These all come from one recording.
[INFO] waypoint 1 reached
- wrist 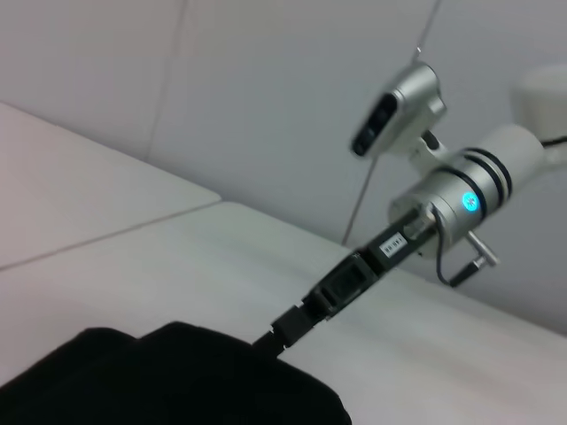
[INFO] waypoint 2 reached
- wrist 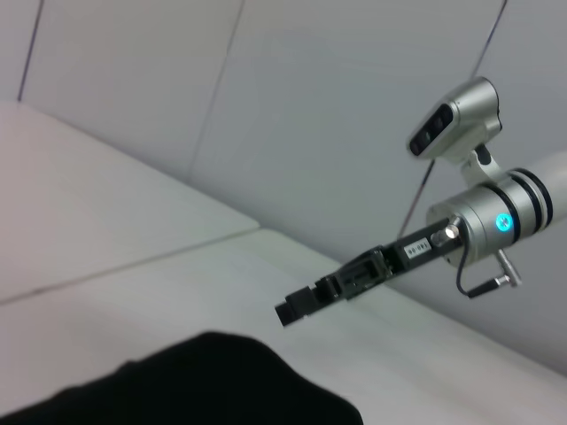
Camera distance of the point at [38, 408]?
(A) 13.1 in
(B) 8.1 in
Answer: (A)
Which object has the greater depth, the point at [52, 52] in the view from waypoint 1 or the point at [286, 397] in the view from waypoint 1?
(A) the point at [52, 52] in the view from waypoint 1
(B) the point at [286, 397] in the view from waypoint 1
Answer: (A)
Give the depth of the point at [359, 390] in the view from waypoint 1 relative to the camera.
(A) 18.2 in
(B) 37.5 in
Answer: (A)
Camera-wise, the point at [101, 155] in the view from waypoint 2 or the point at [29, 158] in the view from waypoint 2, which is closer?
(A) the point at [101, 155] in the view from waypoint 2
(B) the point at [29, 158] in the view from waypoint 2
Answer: (B)
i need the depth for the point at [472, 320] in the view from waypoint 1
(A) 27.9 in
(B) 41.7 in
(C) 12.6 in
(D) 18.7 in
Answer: (A)
